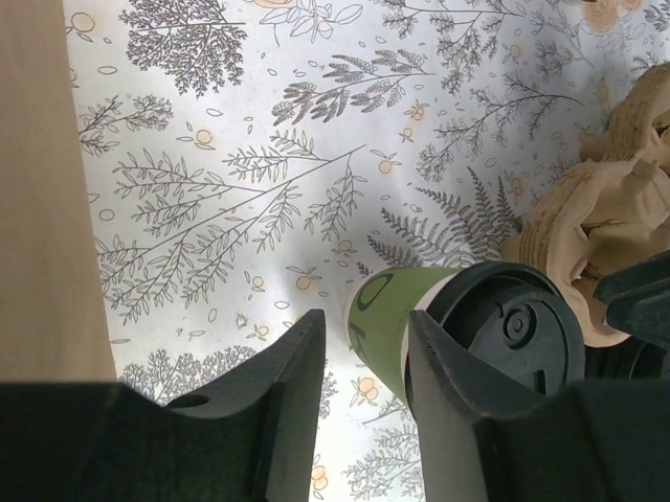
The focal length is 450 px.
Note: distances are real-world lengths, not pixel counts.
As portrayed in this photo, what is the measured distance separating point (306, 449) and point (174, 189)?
0.563 feet

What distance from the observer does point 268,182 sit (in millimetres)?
258

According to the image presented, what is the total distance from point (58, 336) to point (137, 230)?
6.4cm

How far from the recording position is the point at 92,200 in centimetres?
23.0

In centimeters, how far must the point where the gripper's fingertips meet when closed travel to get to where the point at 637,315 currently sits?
12.0

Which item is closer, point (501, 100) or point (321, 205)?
point (321, 205)

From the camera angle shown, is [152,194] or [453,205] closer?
[152,194]

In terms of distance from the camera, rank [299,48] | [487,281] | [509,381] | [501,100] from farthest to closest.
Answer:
[501,100] > [299,48] > [487,281] > [509,381]

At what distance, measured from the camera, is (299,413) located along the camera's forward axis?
0.100 meters

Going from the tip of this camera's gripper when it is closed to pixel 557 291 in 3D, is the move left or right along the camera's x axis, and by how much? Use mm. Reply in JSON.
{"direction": "right", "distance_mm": 86}

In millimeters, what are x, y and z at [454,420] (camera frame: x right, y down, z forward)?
(19, 27, 69)

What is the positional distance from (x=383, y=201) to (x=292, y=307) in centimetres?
8.7

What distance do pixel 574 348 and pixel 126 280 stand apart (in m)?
0.215

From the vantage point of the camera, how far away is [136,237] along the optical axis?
237 millimetres

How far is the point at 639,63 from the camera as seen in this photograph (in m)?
0.356

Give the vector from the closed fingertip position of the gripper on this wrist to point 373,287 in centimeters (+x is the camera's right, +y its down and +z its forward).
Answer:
(1.1, 0.0, 10.2)

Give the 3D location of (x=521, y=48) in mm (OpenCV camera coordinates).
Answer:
(135, -146, 313)

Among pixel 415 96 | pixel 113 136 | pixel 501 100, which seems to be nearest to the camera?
pixel 113 136

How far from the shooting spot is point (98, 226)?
23.1 cm

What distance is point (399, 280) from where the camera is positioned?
23.0 cm

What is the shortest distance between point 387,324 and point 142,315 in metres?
0.127

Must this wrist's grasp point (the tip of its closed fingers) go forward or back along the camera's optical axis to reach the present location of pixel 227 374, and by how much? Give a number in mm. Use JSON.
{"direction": "back", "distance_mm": 58}

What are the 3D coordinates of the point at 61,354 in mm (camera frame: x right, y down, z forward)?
(-112, 43, 194)

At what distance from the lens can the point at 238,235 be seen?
0.834ft

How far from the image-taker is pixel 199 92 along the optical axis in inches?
9.56

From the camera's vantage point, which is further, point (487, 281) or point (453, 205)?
point (453, 205)

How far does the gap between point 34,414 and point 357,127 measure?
0.846ft
